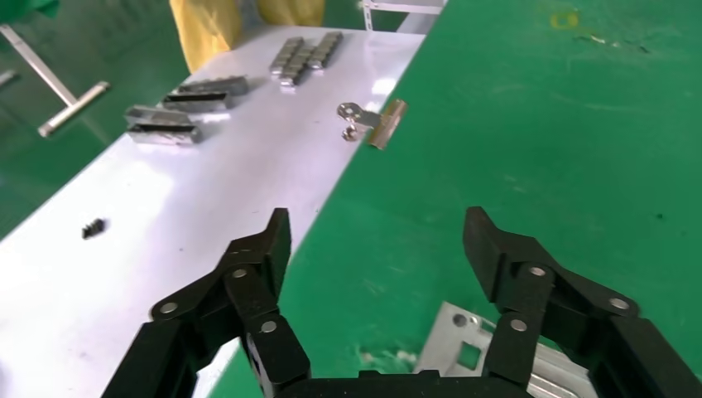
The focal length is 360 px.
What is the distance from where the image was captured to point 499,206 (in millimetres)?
292

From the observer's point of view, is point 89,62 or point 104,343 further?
point 89,62

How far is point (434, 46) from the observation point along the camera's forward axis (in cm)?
45.2

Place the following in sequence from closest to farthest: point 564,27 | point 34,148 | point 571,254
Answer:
point 571,254 < point 564,27 < point 34,148

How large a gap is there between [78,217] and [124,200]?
0.07m

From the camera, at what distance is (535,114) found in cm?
35.2

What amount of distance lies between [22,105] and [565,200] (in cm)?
303.3

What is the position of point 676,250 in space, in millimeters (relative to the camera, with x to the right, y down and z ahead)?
(228, 33, 251)

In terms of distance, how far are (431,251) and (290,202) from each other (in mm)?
253

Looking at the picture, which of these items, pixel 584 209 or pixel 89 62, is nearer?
pixel 584 209

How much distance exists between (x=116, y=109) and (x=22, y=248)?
199.3 cm

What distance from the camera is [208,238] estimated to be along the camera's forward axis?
1.509 ft

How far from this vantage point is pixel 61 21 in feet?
9.82

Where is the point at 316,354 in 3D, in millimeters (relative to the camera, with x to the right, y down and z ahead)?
(-24, 101, 240)

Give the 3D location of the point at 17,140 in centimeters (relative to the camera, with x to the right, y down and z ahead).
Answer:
(-189.4, -35.7, 202.4)

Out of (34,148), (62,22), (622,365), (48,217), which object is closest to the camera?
(622,365)

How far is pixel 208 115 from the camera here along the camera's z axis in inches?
24.83

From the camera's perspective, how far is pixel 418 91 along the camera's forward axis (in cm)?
39.9

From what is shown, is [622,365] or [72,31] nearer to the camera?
[622,365]

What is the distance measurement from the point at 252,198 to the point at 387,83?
310 mm

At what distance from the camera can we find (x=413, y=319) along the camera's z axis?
0.25 metres

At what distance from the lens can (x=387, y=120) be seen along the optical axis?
0.38 m

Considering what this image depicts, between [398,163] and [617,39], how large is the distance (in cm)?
31.0
